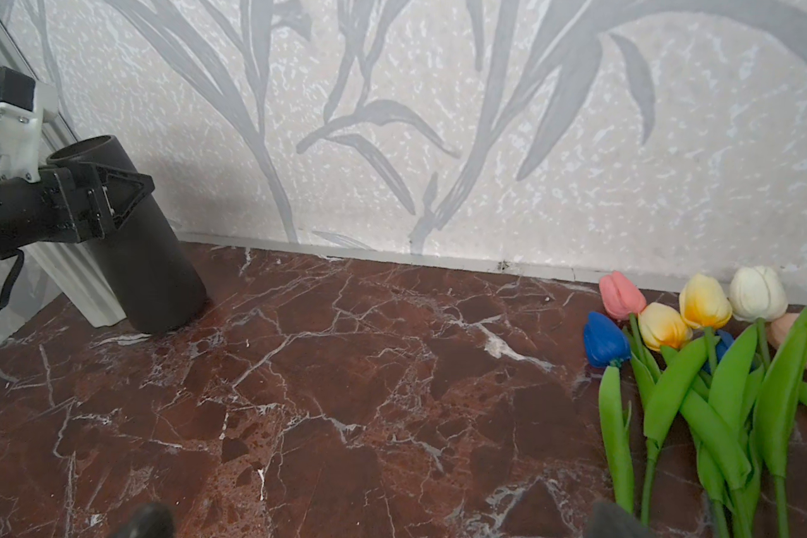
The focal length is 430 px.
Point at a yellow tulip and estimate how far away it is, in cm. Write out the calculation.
Location: (704, 302)
Edges: (705, 275), (705, 327)
Span in pixels = 327 - 275 = 52 px
Real span ≈ 4.1 cm
Depth = focal length × real span / span in pixels = 430 × 4.1 / 52 = 33.9 cm
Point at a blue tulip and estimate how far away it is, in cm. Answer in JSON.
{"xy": [607, 349], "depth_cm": 35.7}
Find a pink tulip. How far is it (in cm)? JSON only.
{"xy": [624, 302], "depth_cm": 38.8}
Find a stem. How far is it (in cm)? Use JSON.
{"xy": [780, 482], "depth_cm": 27.3}
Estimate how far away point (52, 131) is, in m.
0.697
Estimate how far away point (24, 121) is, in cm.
38.7
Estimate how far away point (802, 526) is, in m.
0.268
